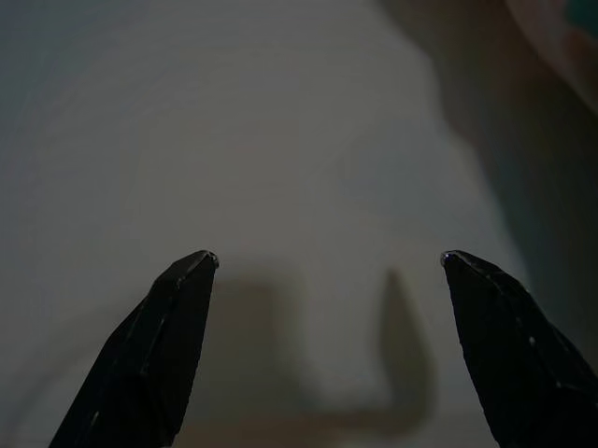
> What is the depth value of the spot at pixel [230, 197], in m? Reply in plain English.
The spot at pixel [230, 197] sits 0.180 m from the camera.
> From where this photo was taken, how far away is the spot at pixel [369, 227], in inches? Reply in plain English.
The distance from the camera to the spot at pixel [369, 227] is 6.3 in.
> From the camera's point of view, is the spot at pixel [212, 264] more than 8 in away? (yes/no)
no
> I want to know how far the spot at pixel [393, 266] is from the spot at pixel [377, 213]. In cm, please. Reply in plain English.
The real-world distance between the spot at pixel [393, 266] and the spot at pixel [377, 213] is approximately 2.4 cm.
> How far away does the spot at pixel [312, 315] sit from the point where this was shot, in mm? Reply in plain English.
From the lens, the spot at pixel [312, 315] is about 150 mm away.
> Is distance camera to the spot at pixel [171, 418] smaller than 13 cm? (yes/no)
yes
